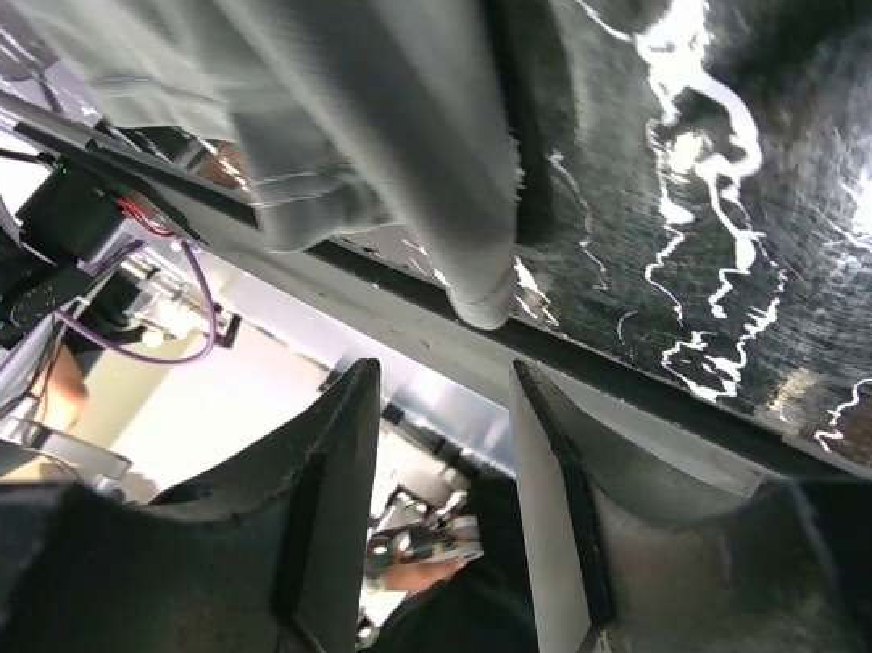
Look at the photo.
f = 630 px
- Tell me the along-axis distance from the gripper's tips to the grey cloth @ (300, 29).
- about 0.009 m
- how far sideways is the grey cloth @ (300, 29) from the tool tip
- left 0.021 m
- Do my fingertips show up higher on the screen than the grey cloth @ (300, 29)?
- no
